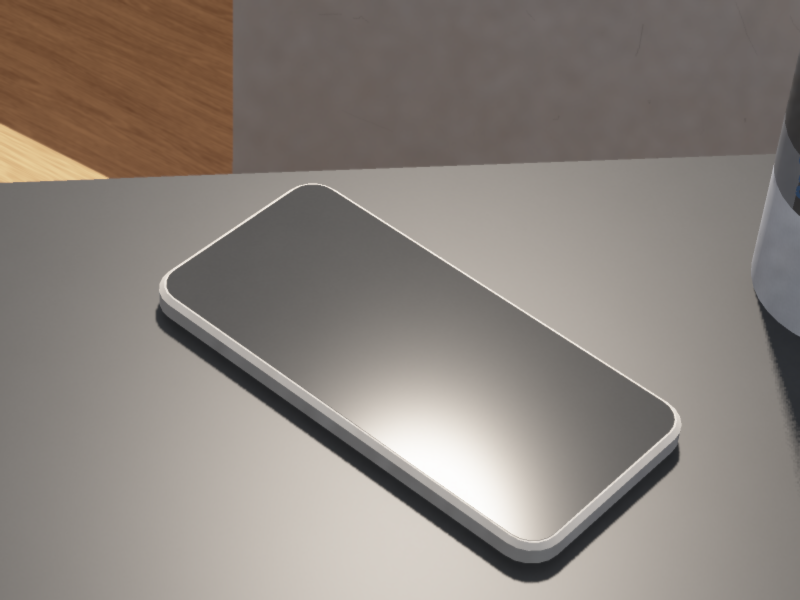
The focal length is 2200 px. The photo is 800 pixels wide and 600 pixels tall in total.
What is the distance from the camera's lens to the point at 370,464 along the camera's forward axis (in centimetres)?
58.8

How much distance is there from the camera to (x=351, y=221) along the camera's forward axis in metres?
0.65

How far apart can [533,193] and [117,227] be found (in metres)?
0.13

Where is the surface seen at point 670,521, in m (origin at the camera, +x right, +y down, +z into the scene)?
(0.071, 0.058, 0.579)

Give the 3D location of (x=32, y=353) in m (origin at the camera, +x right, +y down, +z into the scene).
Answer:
(-0.102, 0.015, 0.610)

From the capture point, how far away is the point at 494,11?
1420mm

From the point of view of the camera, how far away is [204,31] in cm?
248.7

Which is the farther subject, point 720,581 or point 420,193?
point 420,193

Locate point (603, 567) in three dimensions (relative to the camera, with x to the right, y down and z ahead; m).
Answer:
(0.053, 0.069, 0.567)

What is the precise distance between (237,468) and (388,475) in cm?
4.0

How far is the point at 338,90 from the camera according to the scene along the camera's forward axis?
5.077ft

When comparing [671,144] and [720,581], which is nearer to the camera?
[720,581]

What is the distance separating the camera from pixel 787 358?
62.5cm

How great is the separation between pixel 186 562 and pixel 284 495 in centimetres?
3.4

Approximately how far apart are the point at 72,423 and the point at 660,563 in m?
0.16

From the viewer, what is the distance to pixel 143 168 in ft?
7.59

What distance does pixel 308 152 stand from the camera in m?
1.60

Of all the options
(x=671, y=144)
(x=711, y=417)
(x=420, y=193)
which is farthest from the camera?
(x=671, y=144)

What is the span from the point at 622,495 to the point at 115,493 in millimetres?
134

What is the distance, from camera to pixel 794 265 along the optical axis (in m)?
0.62

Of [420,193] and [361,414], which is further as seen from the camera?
[420,193]

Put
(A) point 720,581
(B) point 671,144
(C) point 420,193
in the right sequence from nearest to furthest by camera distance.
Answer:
(A) point 720,581
(C) point 420,193
(B) point 671,144

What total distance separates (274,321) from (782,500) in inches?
5.81
